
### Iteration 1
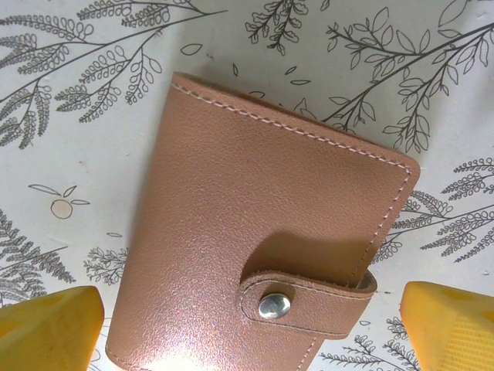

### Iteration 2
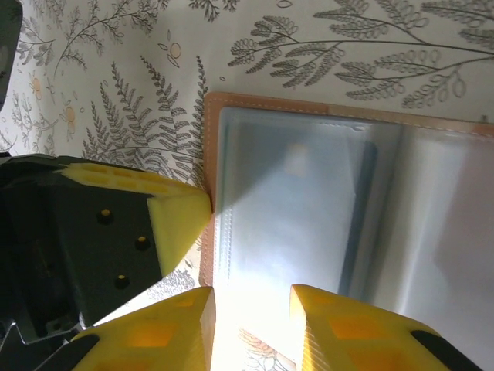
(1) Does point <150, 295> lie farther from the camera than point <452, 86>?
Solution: Yes
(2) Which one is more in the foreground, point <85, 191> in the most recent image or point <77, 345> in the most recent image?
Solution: Point <77, 345> in the most recent image
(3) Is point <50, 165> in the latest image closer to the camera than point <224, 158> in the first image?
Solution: No
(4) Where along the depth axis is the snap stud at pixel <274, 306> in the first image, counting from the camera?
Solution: 0.092 meters
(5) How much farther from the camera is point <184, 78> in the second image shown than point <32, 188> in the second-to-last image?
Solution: 0.038 meters
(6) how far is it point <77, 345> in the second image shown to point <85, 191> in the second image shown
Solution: 0.056 meters
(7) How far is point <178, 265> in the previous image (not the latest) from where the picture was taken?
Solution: 0.094 meters
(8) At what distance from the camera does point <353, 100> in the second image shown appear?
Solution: 0.104 meters
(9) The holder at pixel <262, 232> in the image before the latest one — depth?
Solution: 0.089 meters
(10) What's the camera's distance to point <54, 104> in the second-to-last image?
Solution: 0.099 meters
